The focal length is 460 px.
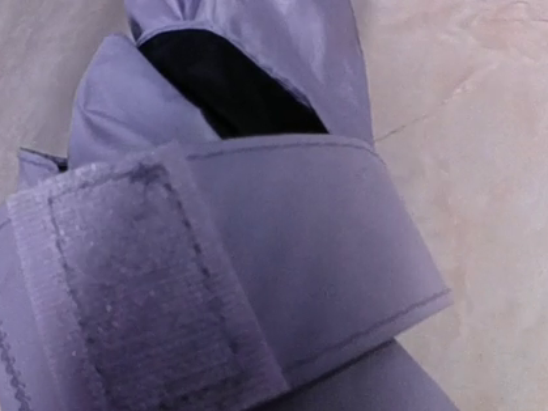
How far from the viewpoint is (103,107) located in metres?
0.066

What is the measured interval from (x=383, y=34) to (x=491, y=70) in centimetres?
4.5

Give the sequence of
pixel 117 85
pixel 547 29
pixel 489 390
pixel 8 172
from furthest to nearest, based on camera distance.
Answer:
pixel 8 172 > pixel 547 29 > pixel 489 390 > pixel 117 85

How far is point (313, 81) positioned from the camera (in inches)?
3.13

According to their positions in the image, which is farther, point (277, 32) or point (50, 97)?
point (50, 97)

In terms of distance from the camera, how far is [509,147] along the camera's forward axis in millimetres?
135

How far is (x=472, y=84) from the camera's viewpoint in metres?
0.147

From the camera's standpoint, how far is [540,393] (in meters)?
0.110

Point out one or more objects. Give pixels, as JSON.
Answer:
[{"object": "umbrella", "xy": [219, 262]}]

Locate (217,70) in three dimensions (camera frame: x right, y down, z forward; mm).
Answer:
(-8, -20, 68)

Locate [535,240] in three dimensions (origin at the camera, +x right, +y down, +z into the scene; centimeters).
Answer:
(7.8, 1.1, 12.3)

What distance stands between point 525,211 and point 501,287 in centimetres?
2.4

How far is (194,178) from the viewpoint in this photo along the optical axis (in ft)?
0.174

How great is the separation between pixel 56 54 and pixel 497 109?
0.271 m

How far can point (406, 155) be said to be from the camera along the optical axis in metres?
0.151

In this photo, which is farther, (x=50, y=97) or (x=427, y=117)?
(x=50, y=97)

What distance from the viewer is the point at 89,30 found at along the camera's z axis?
0.267 m
